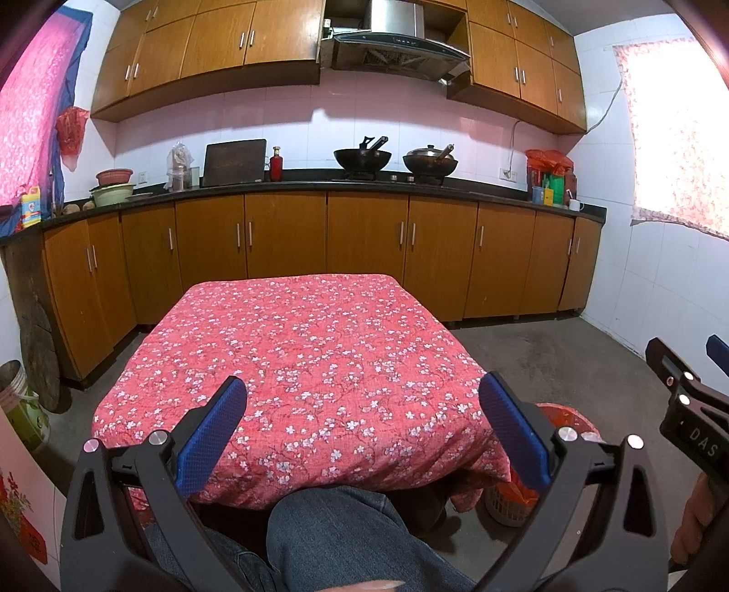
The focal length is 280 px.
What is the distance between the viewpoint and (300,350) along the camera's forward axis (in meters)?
0.409

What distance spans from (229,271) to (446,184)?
147.5cm

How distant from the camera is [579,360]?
1.186 m

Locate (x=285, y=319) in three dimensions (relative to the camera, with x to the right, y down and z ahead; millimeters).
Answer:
(-145, 44, 507)

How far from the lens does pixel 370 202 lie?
122.8 centimetres

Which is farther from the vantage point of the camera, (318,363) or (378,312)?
(378,312)

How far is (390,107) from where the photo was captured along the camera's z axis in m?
1.554

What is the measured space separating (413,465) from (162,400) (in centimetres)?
31.3

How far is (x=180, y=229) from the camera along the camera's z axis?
3.679 feet

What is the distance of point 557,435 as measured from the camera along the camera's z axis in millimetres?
67

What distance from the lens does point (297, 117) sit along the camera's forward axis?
59.12 inches

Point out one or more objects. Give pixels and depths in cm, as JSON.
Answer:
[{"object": "floral cloth table cover", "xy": [315, 355], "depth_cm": 39.9}]

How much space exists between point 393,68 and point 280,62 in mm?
733

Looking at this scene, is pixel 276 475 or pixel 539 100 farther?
pixel 539 100

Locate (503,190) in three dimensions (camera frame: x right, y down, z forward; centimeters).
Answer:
(105.8, -79.8, 183.4)

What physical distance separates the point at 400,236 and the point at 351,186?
1.099 ft

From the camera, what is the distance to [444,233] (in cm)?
133.0

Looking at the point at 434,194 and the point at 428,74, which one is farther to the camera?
the point at 428,74
